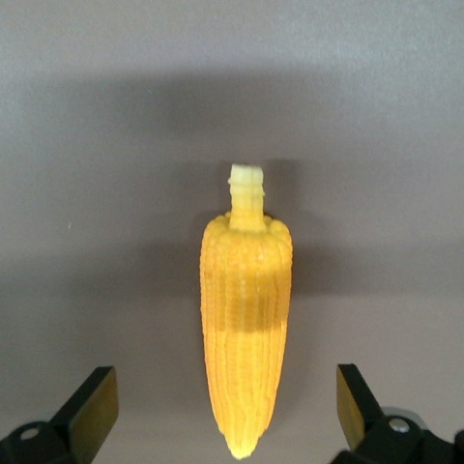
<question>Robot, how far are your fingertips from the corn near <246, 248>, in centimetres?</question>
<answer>About 6.1 cm from the corn near <246, 248>.</answer>
